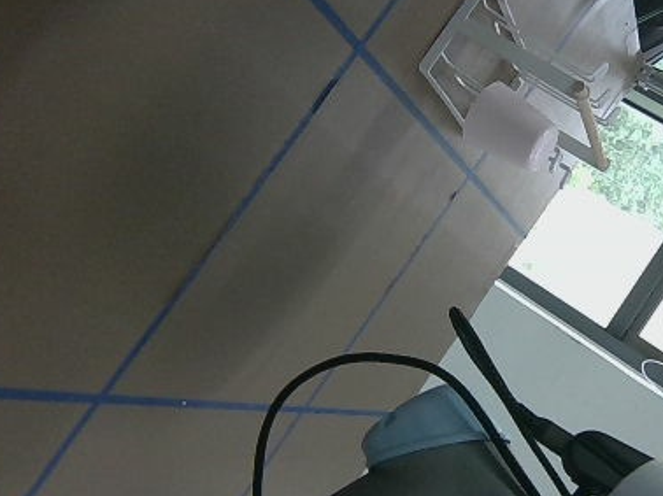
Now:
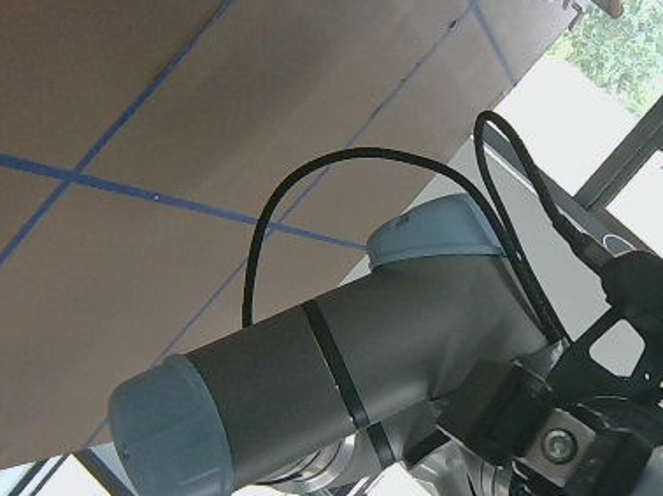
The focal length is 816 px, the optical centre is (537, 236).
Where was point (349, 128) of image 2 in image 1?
[366, 307]
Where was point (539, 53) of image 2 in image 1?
[544, 204]
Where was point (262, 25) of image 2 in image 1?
[268, 232]
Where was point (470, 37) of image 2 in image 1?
[473, 203]
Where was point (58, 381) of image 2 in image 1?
out of view
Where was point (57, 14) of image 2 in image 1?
[76, 260]
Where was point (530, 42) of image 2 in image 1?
[533, 197]
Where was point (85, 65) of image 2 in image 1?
[105, 299]
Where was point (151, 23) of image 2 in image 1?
[164, 251]
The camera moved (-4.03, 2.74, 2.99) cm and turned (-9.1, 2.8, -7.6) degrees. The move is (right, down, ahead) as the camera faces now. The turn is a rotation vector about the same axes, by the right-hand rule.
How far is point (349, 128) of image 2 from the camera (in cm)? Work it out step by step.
Same point in image 1: (366, 307)
Lens distortion: small
Corrected for the turn = (366, 307) rotated by (9.1, -2.8, 7.6) degrees = (324, 151)
Shift in x = 324 − 349 = -25 px
Pixels from centre = 324 − 537 = -213 px
Depth = (focal length × move right − pixels from centre × move ahead) / shift = (816 × (-4.03) − (-213) × 2.99) / (-25) = (-3288.48 − (-636.87)) / (-25) = -2651.61 / (-25) = 106.1 cm
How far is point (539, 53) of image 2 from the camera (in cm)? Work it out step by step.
Same point in image 1: (544, 204)
Lens distortion: small
Corrected for the turn = (544, 204) rotated by (9.1, -2.8, 7.6) degrees = (517, 71)
Shift in x = 517 − 539 = -22 px
Pixels from centre = 517 − 537 = -20 px
Depth = (focal length × move right − pixels from centre × move ahead) / shift = (816 × (-4.03) − (-20) × 2.99) / (-22) = (-3288.48 − (-59.8)) / (-22) = -3228.68 / (-22) = 146.8 cm
